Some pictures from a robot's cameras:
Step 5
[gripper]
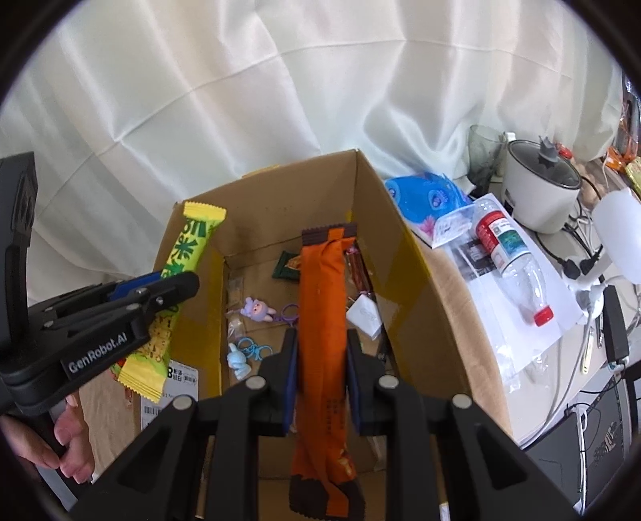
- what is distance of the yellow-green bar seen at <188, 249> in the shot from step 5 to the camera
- 15.5 centimetres
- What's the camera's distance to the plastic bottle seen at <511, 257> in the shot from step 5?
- 26.3 centimetres
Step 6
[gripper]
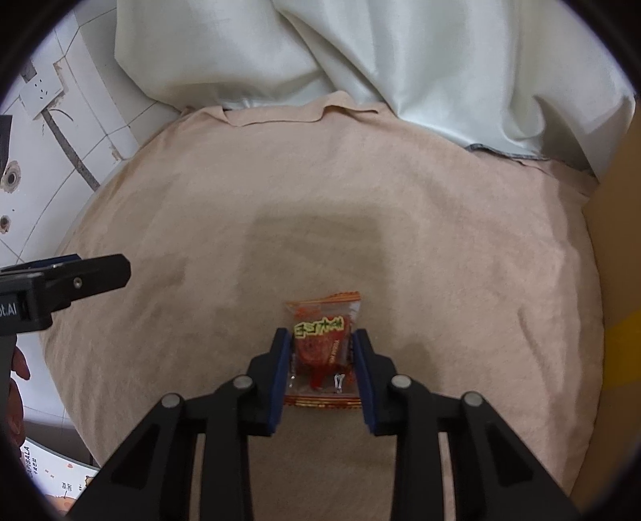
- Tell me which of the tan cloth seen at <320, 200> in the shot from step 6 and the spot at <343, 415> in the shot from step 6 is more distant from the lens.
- The tan cloth seen at <320, 200> in the shot from step 6
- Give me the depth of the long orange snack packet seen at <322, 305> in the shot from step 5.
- 10.9 centimetres
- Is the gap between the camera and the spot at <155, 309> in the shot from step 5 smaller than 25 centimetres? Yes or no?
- Yes
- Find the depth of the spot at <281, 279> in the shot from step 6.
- 14.9 centimetres
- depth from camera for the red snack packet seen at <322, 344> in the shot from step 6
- 11.2 centimetres
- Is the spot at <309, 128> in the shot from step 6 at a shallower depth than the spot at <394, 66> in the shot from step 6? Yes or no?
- No
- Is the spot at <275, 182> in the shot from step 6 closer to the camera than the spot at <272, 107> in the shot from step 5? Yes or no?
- Yes
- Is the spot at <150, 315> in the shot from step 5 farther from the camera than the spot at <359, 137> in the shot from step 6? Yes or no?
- No
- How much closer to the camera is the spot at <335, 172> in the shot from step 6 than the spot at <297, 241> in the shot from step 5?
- 18.0 centimetres
